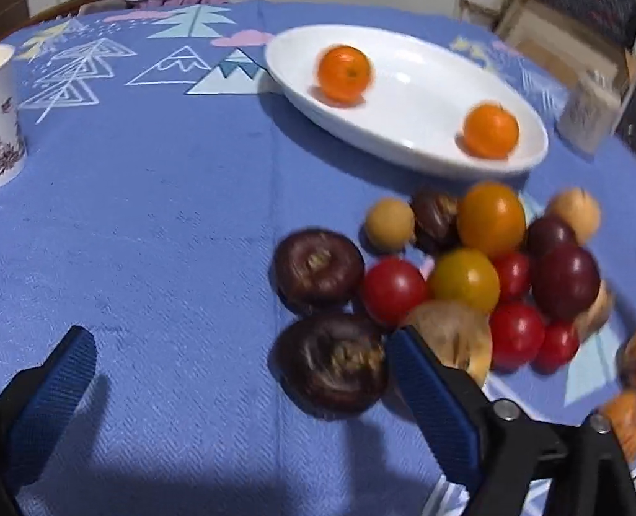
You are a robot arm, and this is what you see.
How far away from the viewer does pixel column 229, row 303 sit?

approx. 17.1 centimeters

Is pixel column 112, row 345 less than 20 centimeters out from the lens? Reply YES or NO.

YES

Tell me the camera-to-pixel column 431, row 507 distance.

approx. 12.8 centimeters

